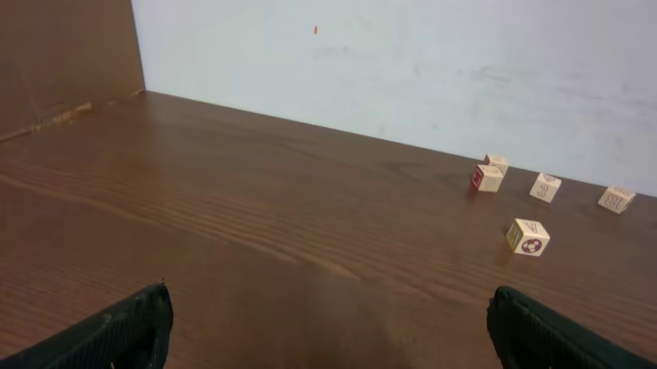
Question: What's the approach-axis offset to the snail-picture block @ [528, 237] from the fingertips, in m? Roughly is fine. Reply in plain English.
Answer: It's 0.24 meters.

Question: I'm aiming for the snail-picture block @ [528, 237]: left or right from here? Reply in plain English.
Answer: Right, no doubt.

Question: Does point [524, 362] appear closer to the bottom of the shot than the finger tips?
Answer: Yes.

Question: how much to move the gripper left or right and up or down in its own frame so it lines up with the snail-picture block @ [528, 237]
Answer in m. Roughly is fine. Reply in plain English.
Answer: It's 0.22 meters right and 0.14 meters down.

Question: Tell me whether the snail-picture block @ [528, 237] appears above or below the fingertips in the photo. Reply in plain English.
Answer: The snail-picture block @ [528, 237] appears above the fingertips in the photo.

